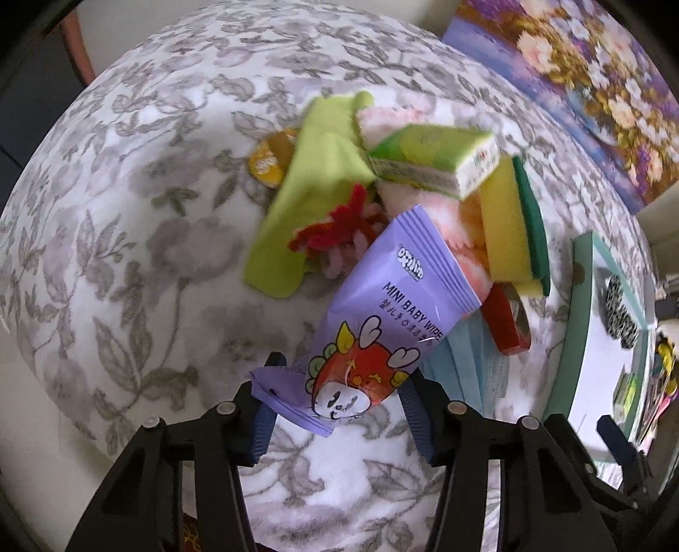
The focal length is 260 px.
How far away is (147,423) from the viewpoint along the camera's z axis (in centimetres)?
6.0

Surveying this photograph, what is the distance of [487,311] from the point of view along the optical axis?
0.14 meters

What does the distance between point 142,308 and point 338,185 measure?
148mm

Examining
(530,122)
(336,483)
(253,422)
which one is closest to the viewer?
(253,422)

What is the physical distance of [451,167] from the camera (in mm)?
100

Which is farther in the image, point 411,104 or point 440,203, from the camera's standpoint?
point 411,104

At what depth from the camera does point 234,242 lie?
150mm

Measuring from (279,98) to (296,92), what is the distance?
1.6 centimetres

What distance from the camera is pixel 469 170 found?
103mm

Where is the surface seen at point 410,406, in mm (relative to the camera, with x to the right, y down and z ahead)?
(29, 46, 95)

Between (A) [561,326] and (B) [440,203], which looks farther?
(A) [561,326]

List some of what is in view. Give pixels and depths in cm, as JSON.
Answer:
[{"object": "floral cloth", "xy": [127, 255], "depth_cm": 13.6}, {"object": "purple baby wipes pack", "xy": [382, 323], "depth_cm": 8.9}]

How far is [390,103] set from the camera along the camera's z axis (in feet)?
0.61

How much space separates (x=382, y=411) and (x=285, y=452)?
6.4cm

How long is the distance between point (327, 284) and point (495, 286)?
10.3 centimetres

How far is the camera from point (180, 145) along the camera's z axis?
15.7cm

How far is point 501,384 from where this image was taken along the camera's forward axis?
0.15 metres

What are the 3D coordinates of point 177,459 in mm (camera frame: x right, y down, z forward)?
(-53, 55, 60)
